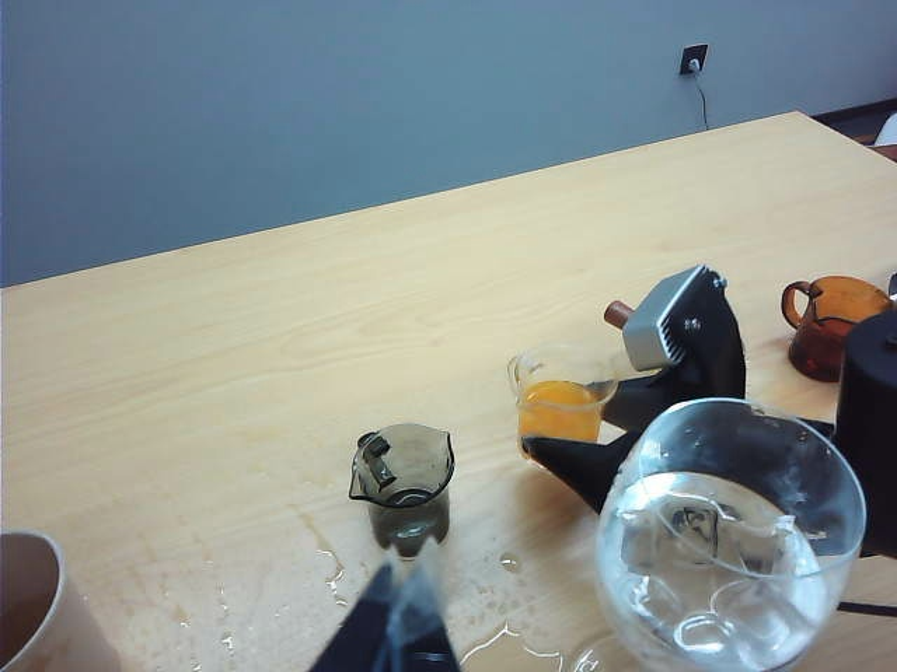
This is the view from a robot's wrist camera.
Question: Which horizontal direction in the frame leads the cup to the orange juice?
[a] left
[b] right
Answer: [a]

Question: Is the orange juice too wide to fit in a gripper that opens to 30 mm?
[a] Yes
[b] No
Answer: [a]

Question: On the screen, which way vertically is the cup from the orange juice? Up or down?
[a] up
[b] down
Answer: [a]

